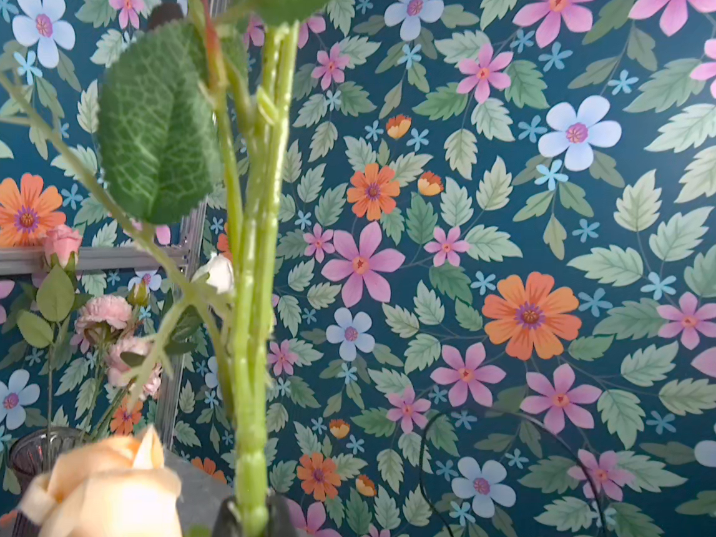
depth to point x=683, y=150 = 0.633m
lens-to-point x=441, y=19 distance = 0.702m
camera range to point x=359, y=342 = 0.766m
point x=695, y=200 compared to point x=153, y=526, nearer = Point x=153, y=526
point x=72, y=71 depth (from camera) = 0.528m
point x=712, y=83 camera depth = 0.622m
